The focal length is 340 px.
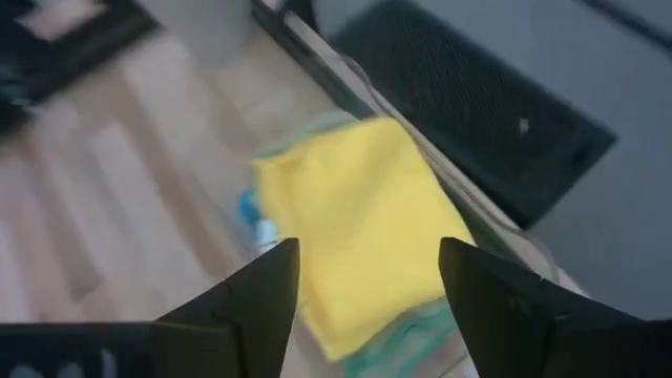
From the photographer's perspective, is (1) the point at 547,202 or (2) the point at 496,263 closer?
(2) the point at 496,263

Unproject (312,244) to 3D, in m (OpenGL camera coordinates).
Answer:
(-0.016, -0.033, -0.213)

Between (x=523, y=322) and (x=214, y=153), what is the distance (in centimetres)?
37.0

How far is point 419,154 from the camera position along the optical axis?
0.801 ft

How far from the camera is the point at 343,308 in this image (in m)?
0.199

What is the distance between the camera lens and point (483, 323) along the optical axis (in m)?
0.080

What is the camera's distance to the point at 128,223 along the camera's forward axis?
36.9 cm

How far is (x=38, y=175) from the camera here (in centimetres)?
40.6

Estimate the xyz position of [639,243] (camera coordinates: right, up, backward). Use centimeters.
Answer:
(25.9, -4.5, -28.9)

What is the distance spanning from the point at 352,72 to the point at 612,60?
0.959ft

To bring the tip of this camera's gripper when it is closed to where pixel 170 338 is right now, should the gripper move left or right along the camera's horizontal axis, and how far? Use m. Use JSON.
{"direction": "left", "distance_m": 0.030}

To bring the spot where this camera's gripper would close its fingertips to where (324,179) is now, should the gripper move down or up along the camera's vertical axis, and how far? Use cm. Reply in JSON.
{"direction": "up", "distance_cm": 2.6}

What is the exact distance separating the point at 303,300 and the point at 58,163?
0.392 metres

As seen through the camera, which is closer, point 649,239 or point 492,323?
point 492,323

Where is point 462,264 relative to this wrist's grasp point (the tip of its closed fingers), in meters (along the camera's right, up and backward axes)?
(0.022, -0.001, 0.020)

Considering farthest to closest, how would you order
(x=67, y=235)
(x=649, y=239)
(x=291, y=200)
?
1. (x=67, y=235)
2. (x=649, y=239)
3. (x=291, y=200)

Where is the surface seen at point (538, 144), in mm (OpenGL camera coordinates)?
(200, 46, -336)

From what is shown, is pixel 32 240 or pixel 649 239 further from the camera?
pixel 32 240

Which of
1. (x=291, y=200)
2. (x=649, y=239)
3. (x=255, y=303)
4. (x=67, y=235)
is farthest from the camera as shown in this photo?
(x=67, y=235)

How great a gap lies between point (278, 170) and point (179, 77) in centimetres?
29.2

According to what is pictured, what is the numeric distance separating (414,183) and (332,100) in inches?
7.60

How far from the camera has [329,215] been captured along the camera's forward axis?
0.219m

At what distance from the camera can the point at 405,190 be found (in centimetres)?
22.9

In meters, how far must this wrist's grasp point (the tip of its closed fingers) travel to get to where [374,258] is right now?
0.105

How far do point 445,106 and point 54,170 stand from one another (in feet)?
1.523

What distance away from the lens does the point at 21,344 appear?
0.035 meters

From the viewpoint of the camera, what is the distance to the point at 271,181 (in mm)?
223
